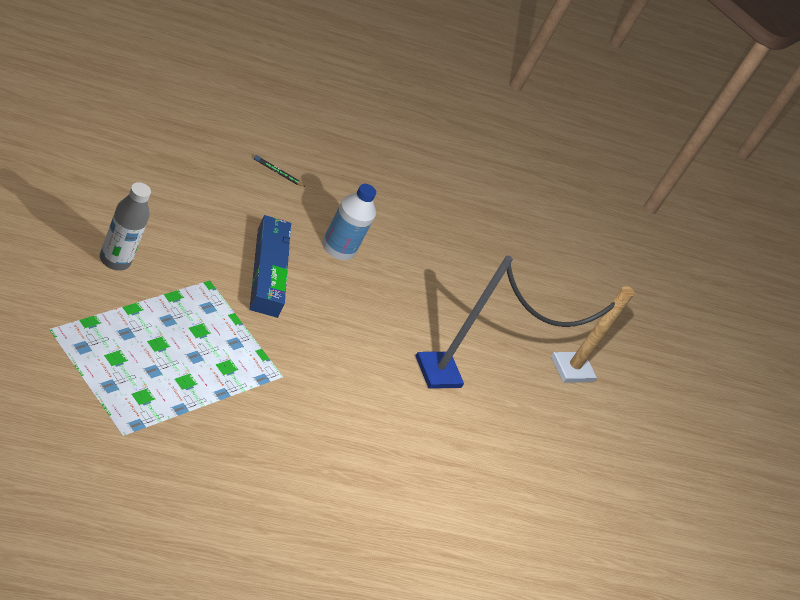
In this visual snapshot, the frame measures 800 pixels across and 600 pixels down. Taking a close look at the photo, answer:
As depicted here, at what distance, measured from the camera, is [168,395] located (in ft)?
7.537

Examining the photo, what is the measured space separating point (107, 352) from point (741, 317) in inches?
49.67

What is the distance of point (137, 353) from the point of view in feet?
7.640

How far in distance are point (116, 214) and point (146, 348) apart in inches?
8.24

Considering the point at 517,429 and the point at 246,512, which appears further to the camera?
the point at 517,429

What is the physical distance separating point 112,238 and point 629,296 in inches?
32.71

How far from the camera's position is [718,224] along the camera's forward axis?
10.281 ft

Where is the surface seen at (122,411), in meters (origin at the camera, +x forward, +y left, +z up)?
(2.245, 0.400, -0.161)

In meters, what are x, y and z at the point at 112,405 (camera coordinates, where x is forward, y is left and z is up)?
(2.246, 0.415, -0.152)

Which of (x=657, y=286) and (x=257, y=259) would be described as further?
(x=657, y=286)

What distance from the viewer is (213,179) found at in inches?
104.36

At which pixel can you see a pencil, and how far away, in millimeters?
[278, 170], 2718 millimeters

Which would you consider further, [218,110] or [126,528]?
[218,110]

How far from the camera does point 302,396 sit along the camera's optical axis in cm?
239.7

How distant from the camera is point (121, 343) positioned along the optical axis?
2330 millimetres

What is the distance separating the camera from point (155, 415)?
7.425 ft

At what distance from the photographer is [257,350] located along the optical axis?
7.957ft

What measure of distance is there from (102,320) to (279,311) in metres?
0.289
